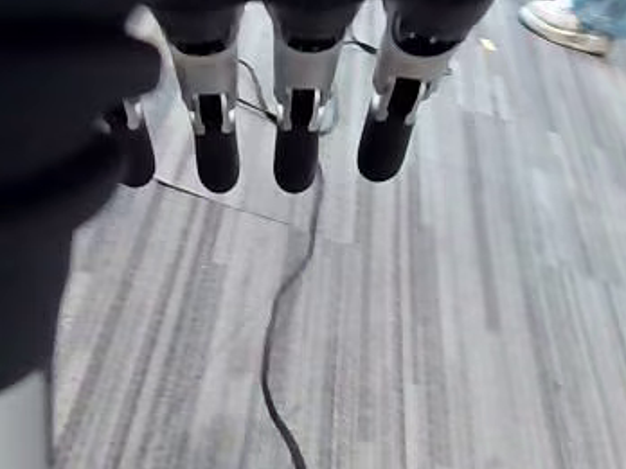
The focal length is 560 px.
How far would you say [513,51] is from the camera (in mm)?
1448

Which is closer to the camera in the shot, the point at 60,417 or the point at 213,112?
the point at 213,112

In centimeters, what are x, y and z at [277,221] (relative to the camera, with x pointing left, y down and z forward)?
(5.4, -1.7, 85.8)

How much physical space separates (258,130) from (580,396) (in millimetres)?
659

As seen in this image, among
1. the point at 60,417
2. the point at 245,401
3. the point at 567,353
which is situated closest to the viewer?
the point at 60,417

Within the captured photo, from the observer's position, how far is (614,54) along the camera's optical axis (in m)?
1.613

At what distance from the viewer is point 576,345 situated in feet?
2.956

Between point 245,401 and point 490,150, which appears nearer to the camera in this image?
point 245,401

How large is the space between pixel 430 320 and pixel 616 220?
1.772 ft

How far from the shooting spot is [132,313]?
67.3 cm

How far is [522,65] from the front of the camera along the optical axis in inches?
55.69

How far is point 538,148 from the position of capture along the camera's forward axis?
1.215 meters

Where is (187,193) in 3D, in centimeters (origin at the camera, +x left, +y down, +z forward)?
(18.5, -5.9, 83.6)

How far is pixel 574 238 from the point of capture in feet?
3.499

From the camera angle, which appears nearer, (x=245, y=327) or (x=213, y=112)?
(x=213, y=112)

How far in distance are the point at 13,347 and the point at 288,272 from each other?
73.1 cm

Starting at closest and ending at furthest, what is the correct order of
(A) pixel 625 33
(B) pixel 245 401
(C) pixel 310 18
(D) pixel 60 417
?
(C) pixel 310 18 < (D) pixel 60 417 < (B) pixel 245 401 < (A) pixel 625 33

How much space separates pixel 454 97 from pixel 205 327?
794 mm

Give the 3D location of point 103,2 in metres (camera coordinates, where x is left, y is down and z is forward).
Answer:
(0.022, -0.024, 0.063)

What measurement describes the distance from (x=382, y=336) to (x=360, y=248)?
0.157 metres

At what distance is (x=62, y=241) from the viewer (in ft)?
0.230

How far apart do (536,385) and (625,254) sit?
406 mm

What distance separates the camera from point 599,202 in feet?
3.811
